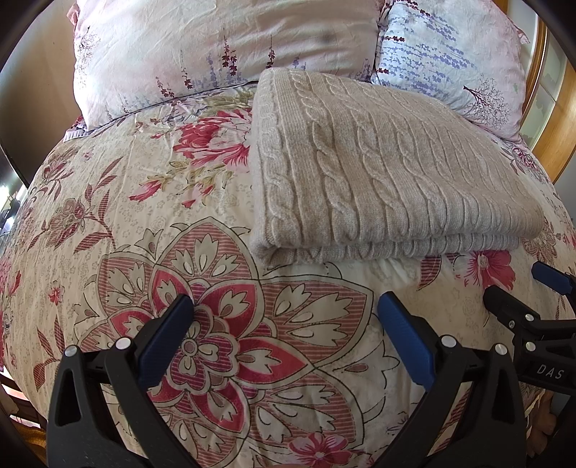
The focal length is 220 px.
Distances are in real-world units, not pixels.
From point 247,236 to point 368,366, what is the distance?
0.094 metres

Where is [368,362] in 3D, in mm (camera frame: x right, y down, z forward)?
(38, 59, 86)

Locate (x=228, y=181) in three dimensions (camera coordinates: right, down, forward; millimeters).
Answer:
(-41, -38, 150)

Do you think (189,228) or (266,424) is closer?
(266,424)

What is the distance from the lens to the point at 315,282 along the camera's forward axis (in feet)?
0.359

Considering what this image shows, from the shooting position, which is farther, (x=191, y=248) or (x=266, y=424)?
(x=191, y=248)

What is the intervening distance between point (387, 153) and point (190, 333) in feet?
0.471

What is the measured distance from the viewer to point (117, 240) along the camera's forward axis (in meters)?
0.124

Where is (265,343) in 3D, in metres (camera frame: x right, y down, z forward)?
(-0.010, 0.050, 0.094)

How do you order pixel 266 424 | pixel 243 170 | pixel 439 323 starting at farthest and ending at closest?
1. pixel 243 170
2. pixel 439 323
3. pixel 266 424

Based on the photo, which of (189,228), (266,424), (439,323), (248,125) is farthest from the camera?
(248,125)

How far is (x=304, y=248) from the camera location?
9.8 cm

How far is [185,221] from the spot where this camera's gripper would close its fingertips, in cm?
7.7

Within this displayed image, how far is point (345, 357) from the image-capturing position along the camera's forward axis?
89 mm

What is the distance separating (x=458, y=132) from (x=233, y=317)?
218 mm

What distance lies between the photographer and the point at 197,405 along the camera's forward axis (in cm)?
7.6

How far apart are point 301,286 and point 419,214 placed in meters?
0.070

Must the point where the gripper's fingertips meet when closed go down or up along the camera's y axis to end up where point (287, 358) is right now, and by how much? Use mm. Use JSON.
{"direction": "down", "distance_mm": 21}

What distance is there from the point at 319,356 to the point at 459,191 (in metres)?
0.119

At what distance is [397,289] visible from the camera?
106 millimetres

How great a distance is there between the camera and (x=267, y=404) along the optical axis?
3.06 inches

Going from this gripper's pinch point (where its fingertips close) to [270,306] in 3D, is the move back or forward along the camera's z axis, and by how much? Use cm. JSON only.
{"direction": "back", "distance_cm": 2.7}

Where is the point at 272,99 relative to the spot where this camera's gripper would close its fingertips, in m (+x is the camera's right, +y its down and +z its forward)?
(-0.009, -0.128, 0.001)

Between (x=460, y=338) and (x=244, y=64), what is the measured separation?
351 millimetres

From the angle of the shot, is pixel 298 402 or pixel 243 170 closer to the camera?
pixel 298 402

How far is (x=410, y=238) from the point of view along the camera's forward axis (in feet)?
0.335

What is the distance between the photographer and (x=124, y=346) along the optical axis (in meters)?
0.056
